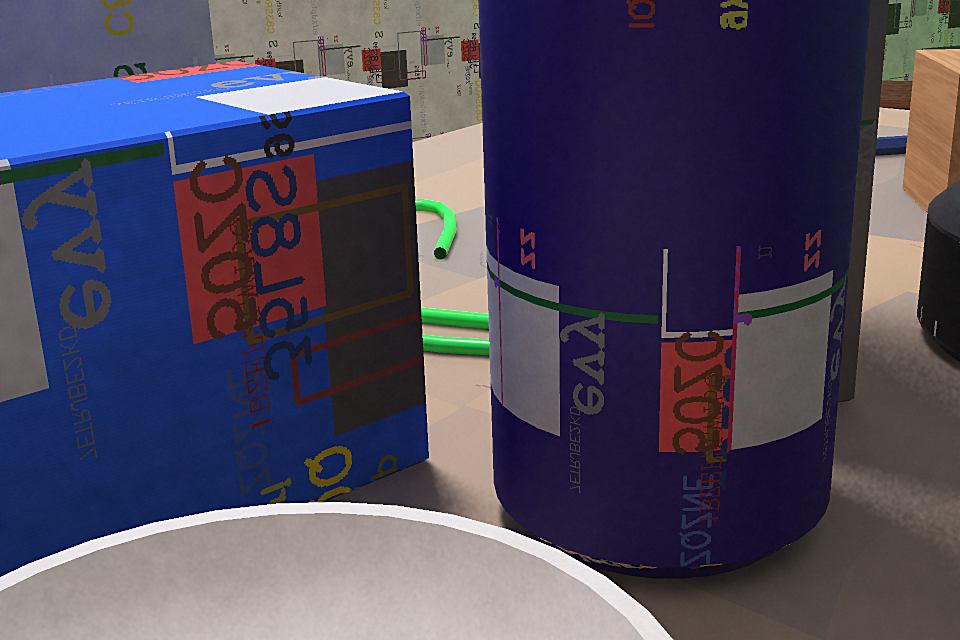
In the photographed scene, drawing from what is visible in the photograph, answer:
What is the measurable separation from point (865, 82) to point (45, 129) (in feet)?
0.50

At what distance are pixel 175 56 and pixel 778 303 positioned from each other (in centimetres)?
17.7

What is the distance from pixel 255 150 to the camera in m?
0.20

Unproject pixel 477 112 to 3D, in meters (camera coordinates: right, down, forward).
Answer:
(-0.007, -0.601, 3.425)

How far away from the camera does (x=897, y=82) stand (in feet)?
5.97

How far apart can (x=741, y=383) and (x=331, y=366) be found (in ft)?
0.25

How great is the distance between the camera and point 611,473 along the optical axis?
7.34 inches

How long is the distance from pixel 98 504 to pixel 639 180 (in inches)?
4.01

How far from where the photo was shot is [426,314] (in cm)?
31.1

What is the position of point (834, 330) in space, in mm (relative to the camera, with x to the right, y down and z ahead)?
(57, 2, 189)

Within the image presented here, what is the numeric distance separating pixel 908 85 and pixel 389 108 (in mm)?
1744

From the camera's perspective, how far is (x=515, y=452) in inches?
7.86

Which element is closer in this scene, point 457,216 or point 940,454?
point 940,454

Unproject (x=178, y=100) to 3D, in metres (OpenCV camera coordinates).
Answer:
(-0.054, -0.039, 0.212)

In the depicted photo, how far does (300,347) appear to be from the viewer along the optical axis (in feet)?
0.69

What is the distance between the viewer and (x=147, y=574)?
159 millimetres

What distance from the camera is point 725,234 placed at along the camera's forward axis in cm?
17.0

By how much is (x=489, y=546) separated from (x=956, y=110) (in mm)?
273

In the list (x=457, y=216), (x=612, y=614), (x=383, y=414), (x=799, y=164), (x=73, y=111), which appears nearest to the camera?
(x=612, y=614)

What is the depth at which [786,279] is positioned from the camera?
17.6 centimetres

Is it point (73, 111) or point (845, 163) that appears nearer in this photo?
point (845, 163)

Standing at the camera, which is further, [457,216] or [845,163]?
[457,216]

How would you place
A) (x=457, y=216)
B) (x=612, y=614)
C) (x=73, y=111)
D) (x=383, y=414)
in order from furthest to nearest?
1. (x=457, y=216)
2. (x=383, y=414)
3. (x=73, y=111)
4. (x=612, y=614)
